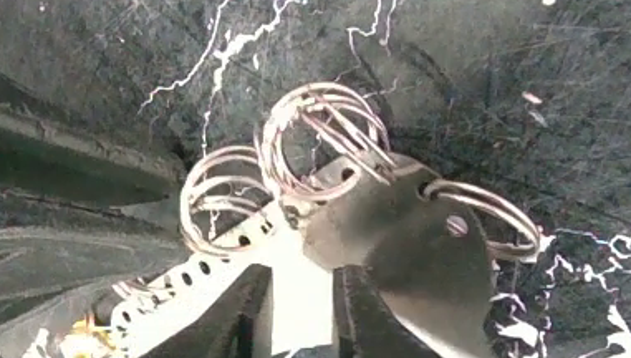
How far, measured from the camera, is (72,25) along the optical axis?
0.184 m

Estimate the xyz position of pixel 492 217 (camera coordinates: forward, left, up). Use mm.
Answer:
(139, -35, -8)

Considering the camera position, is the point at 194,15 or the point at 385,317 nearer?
the point at 385,317

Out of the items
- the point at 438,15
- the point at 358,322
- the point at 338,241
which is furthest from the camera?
the point at 338,241

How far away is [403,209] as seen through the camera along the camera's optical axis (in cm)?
14.1

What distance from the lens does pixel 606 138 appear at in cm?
12.0

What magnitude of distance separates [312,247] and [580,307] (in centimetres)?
5.6

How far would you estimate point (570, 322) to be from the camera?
139mm

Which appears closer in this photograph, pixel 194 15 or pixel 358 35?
pixel 358 35

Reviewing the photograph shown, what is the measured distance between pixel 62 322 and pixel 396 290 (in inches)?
6.12

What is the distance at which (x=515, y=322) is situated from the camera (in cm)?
14.6

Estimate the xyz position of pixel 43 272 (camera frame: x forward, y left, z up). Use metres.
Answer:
(0.161, 0.060, -0.021)

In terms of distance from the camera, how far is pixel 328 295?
16.3 cm

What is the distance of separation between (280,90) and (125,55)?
0.047 metres

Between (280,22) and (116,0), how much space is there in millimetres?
47

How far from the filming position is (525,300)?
14.3 centimetres

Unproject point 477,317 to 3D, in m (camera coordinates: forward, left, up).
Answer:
(0.144, -0.033, -0.028)

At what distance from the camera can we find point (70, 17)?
0.602 feet

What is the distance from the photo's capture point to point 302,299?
0.555ft

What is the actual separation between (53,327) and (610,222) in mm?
202

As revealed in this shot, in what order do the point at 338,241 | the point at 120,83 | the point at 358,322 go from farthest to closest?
the point at 120,83 → the point at 338,241 → the point at 358,322

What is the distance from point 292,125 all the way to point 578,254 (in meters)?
0.065
